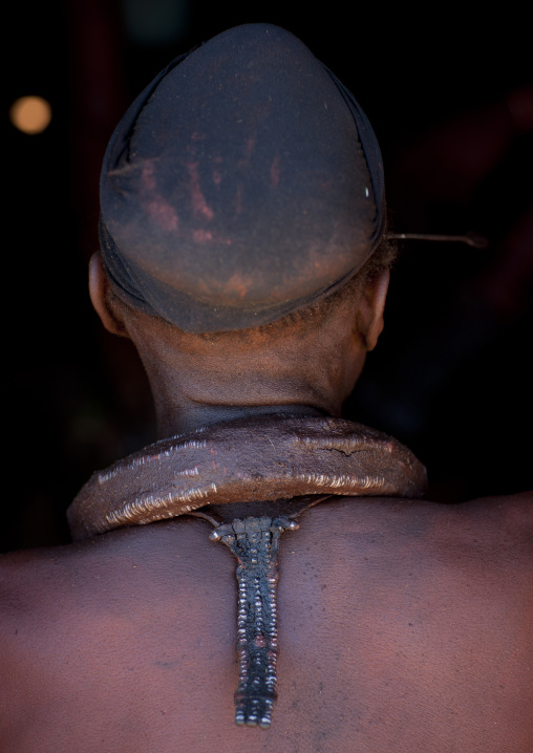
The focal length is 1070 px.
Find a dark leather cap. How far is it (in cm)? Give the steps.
Location: (239, 186)
Edge pixels: (160, 316), (317, 60)
Apparent size = √((317 - 160)² + (316 - 60)²) = 300 px
Real size ≈ 18.5 cm
Distance = focal length · real size / apparent size = 1070 · 18.5 / 300 = 66.0 cm
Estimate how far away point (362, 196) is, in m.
0.672
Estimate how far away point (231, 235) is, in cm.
64.1
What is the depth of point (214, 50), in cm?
69.1
